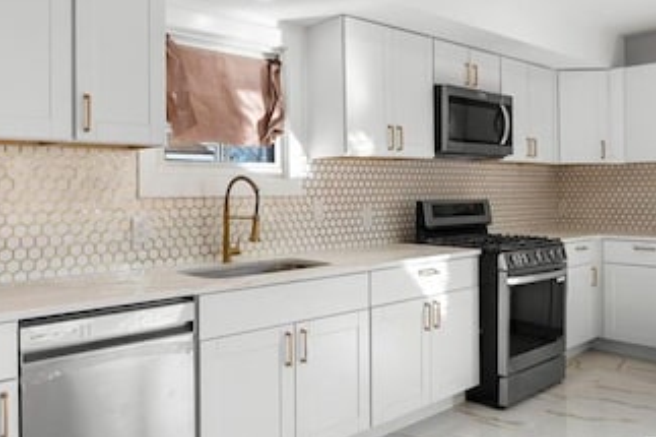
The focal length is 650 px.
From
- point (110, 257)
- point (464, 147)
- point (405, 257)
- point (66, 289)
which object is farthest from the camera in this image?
point (464, 147)

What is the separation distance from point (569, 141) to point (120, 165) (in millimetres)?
3620

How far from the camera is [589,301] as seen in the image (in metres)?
4.91

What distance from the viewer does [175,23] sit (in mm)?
3173

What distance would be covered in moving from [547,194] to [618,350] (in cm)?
146

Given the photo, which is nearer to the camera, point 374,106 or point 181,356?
point 181,356

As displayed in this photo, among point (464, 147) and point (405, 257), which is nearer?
point (405, 257)

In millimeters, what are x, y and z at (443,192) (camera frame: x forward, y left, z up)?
(4642, -839, 195)

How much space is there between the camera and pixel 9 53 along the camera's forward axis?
7.54 ft

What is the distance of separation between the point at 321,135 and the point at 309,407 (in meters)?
1.51

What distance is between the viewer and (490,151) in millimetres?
4328

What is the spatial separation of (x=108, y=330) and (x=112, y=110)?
2.90ft

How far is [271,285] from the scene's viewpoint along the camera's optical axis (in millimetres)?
2753

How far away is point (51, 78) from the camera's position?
7.89 feet

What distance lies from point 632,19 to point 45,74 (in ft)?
13.8

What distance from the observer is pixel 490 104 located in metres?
4.35

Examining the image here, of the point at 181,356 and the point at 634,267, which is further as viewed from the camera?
the point at 634,267

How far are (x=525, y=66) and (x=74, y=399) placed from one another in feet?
12.8

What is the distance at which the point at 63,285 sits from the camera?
256 centimetres

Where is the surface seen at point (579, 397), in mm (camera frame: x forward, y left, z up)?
(4044, -1577, -1113)

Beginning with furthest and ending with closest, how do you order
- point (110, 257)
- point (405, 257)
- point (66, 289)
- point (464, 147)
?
point (464, 147)
point (405, 257)
point (110, 257)
point (66, 289)

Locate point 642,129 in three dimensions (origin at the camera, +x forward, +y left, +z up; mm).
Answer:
(4922, -2433, 694)

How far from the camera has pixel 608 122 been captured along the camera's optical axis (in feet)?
16.6
